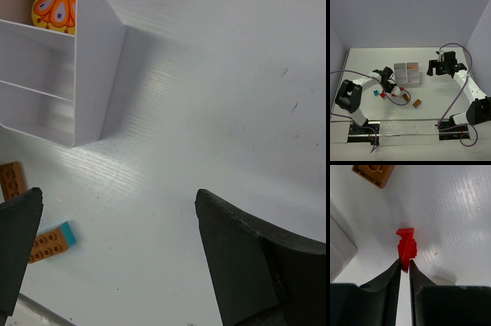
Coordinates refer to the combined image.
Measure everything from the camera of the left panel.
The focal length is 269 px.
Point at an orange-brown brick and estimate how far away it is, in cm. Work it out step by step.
Position in the image: (11, 180)
Edge pixels: (0, 183), (24, 177)
Size in the image = sqrt((24 - 0)^2 + (183 - 177)^2) = 25 px
Actual size: about 3.6 cm
Distance = focal length * actual size / size in the image = 269 * 3.6 / 25 = 38.7 cm
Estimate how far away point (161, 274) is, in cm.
33.3
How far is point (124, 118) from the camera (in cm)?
32.0
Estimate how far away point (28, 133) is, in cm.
28.2
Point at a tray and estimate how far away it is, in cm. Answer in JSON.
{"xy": [98, 81], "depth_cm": 27.1}
